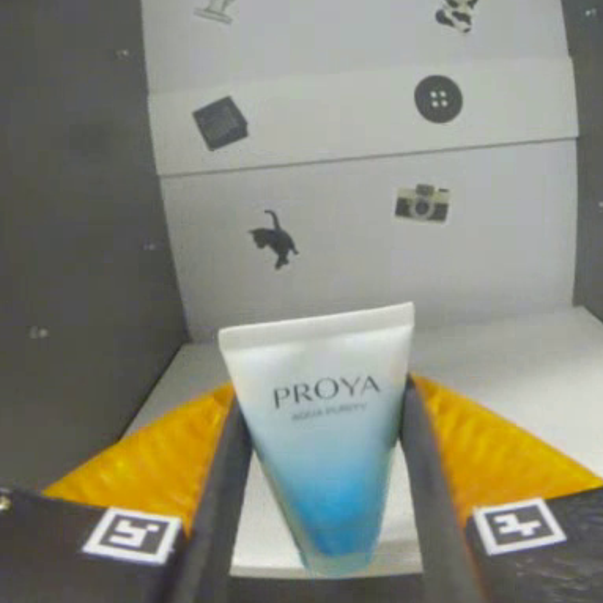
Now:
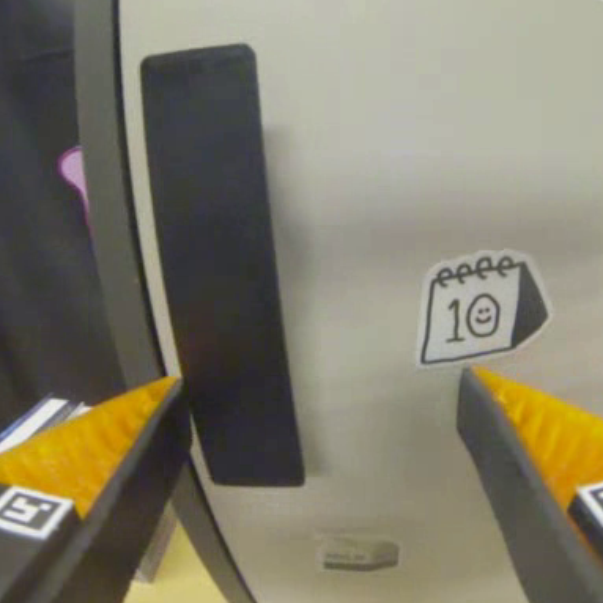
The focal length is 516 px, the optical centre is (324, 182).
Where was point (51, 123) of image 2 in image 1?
out of view
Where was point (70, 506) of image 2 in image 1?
on the gripper
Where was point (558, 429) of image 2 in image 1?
moved
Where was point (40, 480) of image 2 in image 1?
on the gripper
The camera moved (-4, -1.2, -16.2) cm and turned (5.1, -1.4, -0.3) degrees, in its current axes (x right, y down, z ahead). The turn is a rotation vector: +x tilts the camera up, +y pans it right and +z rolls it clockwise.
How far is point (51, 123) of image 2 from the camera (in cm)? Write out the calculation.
Same point in image 1: out of view, so can't triangulate
Estimated depth ≈ 68.2 cm
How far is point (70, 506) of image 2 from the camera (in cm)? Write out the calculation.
Same point in image 1: it moves with the camera, so can't triangulate
Estimated depth ≈ 7.0 cm
